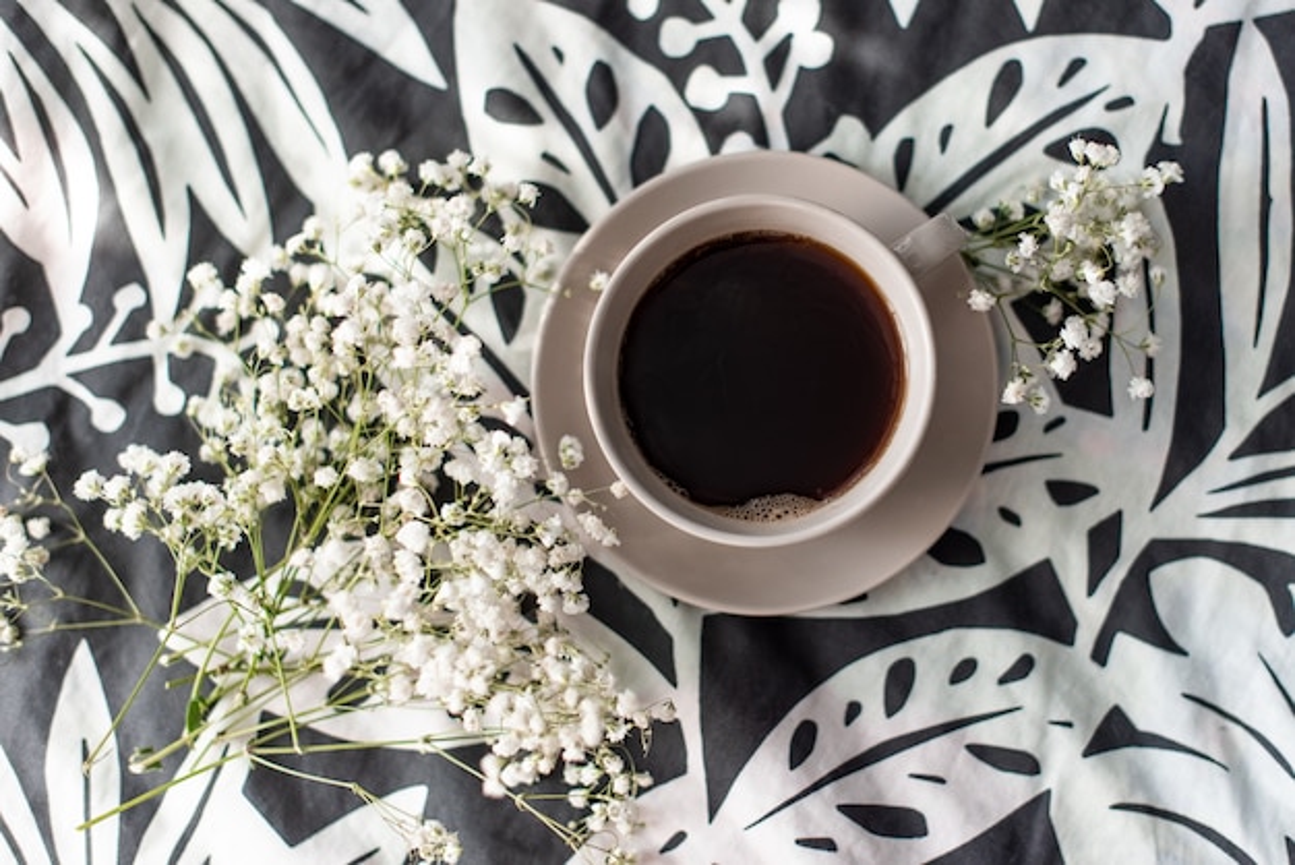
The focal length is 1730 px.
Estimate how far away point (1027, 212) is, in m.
0.530
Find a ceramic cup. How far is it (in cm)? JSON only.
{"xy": [774, 352], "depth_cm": 51.1}
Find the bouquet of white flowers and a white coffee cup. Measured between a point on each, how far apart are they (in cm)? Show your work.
Bouquet of white flowers: pixel (1072, 267), depth ≈ 51.6 cm
White coffee cup: pixel (766, 224), depth ≈ 48.6 cm
Difference in the image plane ≈ 9.4 cm
Depth difference = 51.6 - 48.6 = 3.0 cm
Straight-line distance = √(difference in the image plane² + depth difference²) = √(9.4² + 3.0²) = 9.9 cm
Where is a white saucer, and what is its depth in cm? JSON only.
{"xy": [826, 553], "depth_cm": 51.3}
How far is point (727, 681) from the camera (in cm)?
53.3
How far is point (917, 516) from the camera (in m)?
0.510
